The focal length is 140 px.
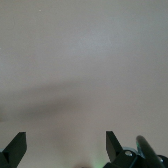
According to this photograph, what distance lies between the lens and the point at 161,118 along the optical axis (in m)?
0.671

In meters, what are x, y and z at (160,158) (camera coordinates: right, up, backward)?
(0.054, -0.053, -0.098)

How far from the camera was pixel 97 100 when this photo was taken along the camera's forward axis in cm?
63.7

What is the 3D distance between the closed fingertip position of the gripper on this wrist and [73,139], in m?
0.545

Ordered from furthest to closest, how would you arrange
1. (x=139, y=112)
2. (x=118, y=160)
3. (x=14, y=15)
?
(x=139, y=112)
(x=14, y=15)
(x=118, y=160)

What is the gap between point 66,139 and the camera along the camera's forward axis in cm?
66.2

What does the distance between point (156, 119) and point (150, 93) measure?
13.4 cm

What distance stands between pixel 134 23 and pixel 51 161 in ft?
2.507

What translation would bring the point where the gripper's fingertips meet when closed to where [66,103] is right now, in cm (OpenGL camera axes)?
(-6.2, -3.0, -46.8)

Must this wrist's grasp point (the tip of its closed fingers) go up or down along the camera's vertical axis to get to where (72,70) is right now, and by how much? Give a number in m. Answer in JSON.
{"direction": "up", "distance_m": 0.121}

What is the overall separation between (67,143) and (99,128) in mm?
177

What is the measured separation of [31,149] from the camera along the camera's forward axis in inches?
26.02

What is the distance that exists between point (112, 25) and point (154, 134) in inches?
21.93

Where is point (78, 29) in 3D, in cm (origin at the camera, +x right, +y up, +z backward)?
(-2.2, 23.1, -57.8)

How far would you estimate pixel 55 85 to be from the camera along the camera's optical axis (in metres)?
0.613

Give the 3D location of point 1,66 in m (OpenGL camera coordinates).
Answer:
(-0.369, 0.080, -0.583)

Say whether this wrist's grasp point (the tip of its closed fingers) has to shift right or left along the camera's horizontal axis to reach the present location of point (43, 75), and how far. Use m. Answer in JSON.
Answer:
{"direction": "left", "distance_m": 0.161}

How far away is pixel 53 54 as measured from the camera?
0.588 metres

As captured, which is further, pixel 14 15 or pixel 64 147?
pixel 64 147

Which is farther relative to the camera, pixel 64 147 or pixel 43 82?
pixel 64 147

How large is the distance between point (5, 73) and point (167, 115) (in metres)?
0.784

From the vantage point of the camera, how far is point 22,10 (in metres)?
0.550

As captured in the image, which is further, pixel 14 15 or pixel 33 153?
pixel 33 153

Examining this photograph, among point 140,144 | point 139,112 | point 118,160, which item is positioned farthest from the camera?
point 139,112

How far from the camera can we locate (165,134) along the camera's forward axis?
0.688 metres

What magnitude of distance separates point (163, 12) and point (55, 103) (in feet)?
2.000

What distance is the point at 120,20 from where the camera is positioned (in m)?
0.582
